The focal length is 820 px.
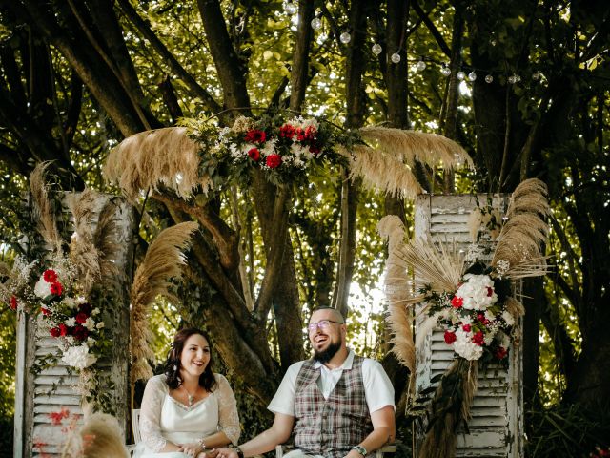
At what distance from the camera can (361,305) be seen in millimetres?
10227

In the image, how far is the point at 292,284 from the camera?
23.6 feet

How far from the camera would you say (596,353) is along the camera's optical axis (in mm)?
6395

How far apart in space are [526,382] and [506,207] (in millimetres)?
2076

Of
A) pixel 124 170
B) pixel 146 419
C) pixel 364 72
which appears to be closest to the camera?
pixel 146 419

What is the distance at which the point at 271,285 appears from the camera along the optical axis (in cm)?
657

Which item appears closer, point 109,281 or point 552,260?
point 109,281

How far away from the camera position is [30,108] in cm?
761

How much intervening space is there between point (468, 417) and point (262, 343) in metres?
2.01

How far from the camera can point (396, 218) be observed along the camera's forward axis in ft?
18.7

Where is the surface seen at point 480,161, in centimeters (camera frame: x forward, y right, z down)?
(741, 159, -61)

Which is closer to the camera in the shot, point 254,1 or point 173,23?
point 254,1

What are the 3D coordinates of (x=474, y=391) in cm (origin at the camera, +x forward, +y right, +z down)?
(516, 107, 103)

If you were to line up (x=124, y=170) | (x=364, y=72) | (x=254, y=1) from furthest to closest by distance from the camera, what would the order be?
(x=364, y=72) → (x=254, y=1) → (x=124, y=170)

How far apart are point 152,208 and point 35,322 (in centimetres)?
177

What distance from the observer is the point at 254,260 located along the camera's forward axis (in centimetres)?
1108

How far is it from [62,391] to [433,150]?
2.93 meters

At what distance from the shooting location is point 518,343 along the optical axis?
5188 millimetres

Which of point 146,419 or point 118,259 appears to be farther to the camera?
point 118,259

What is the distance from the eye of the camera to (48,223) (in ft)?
17.8

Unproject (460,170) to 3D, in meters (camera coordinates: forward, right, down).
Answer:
(9.41, 1.79, -0.67)

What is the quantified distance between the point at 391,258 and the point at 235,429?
5.18 ft

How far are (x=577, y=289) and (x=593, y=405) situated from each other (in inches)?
68.6
